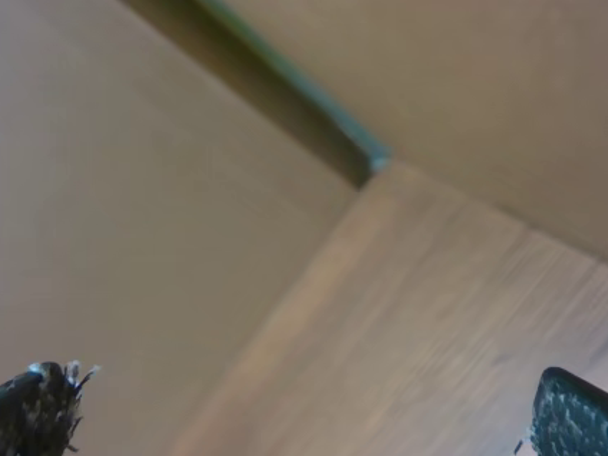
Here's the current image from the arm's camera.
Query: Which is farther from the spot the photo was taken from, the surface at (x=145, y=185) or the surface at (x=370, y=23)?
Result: surface at (x=145, y=185)
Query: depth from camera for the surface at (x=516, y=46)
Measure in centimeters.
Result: 18.7
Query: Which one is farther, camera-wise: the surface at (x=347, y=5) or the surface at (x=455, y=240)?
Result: surface at (x=455, y=240)
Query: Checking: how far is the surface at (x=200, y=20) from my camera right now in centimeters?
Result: 50.3
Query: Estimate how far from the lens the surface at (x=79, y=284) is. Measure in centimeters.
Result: 55.9
